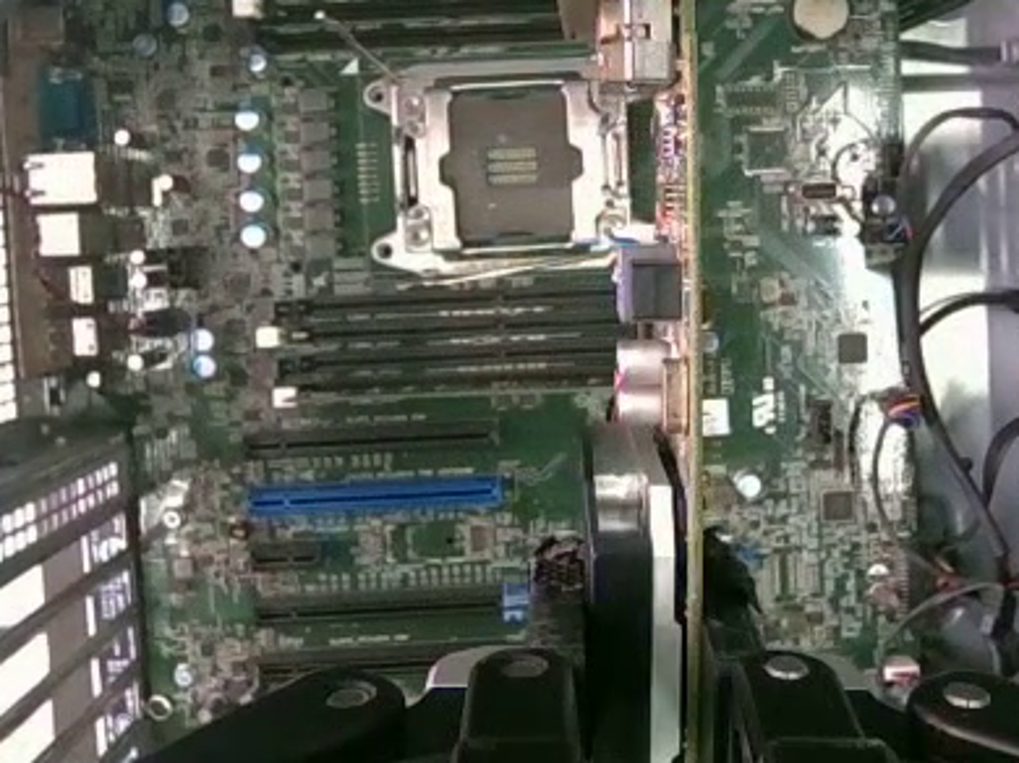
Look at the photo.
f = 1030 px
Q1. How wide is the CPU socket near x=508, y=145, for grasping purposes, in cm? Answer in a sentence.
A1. The real width of the CPU socket near x=508, y=145 is roughly 8.2 cm.

